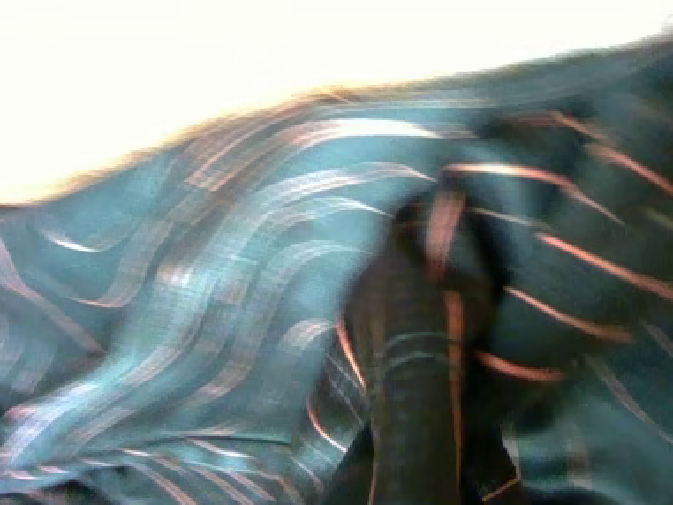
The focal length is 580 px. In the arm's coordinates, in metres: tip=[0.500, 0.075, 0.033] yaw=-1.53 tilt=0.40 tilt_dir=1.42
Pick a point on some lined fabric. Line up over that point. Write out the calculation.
Lined fabric: at (529, 315)
Going straight down, the gripper lands at: (452, 366)
Gap right in the picture ≈ 0.015 m
Gap up in the picture ≈ 0.014 m
Picture right, in the arm's axes = (cos(yaw), sin(yaw)) = (cos(-1.53), sin(-1.53)) = (0.041, -0.999)
Picture up, in the arm's axes = (-sin(yaw), cos(yaw)) = (0.999, 0.041)
Move = gap right × picture right + gap up × picture up = 0.015 × (0.041, -0.999) + 0.014 × (0.999, 0.041) = (0.015, -0.014) m
Target = tip + move = (0.500, 0.075) + (0.015, -0.014) = (0.515, 0.061) m
Distance to move = √(0.015² + (-0.014)²) = 0.021 m
Already lined up (within 0.02 m)? 0.021 ≥ 0.02, so no
